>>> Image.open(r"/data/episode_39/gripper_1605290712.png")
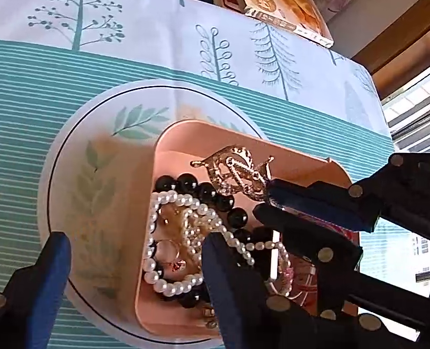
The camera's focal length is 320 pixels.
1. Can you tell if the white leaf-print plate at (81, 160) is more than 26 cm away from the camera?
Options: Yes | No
No
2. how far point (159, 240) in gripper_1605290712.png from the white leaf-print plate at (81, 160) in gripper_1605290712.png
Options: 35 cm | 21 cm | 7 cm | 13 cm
7 cm
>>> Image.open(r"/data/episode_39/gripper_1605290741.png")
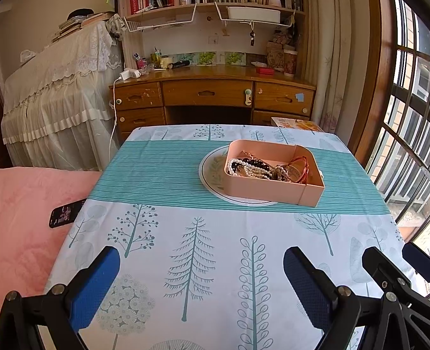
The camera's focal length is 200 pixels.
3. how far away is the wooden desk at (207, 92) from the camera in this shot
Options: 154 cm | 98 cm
98 cm
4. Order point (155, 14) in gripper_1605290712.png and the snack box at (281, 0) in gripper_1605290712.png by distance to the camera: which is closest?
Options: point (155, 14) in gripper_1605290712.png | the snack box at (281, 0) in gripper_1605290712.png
point (155, 14) in gripper_1605290712.png
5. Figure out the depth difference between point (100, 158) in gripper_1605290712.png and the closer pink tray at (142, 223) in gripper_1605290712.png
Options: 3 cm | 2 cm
3 cm
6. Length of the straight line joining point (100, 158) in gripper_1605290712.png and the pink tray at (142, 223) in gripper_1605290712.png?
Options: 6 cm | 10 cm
6 cm
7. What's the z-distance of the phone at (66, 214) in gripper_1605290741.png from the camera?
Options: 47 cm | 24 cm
47 cm
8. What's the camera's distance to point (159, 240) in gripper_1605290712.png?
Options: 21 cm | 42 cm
21 cm
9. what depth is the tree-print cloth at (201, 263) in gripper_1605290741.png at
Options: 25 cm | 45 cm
25 cm
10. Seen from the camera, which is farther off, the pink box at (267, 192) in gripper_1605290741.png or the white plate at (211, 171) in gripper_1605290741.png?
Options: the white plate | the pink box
the white plate
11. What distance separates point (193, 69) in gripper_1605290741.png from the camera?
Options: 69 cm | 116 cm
116 cm
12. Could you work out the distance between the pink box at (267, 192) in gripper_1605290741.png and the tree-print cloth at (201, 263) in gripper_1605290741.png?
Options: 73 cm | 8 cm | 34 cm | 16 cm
16 cm
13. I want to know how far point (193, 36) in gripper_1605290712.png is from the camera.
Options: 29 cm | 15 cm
29 cm
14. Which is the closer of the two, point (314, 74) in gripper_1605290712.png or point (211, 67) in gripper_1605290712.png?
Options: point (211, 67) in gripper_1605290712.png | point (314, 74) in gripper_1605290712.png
point (211, 67) in gripper_1605290712.png
